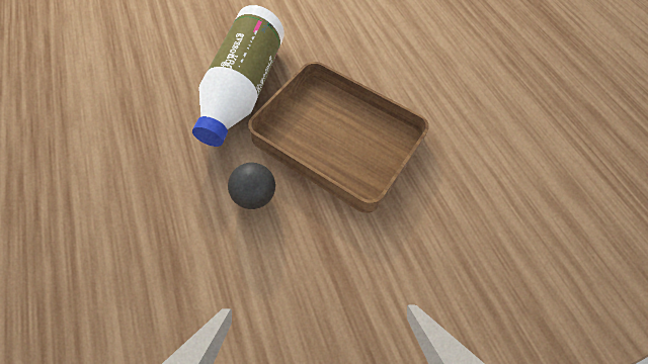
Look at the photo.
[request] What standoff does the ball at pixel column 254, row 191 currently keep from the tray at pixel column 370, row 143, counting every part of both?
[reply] 0.9 inches
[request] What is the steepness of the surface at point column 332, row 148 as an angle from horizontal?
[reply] 0 degrees
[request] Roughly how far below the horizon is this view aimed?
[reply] 62 degrees
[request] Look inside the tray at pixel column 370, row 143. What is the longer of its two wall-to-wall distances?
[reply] 5.8 inches
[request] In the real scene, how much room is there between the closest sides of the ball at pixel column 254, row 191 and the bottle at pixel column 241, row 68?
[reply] 1.3 inches
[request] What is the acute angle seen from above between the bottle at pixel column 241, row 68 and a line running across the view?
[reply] 76 degrees
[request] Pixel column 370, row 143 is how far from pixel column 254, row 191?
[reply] 5.4 inches
